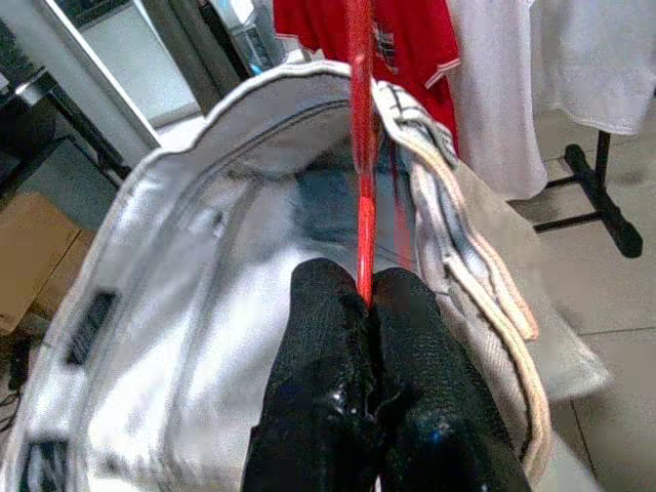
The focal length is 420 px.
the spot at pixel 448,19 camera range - 64.6 cm
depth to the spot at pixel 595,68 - 70.0 cm
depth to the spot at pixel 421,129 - 12.2 cm
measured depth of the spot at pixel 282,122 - 16.1 cm
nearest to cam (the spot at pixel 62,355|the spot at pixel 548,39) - The spot at pixel 62,355
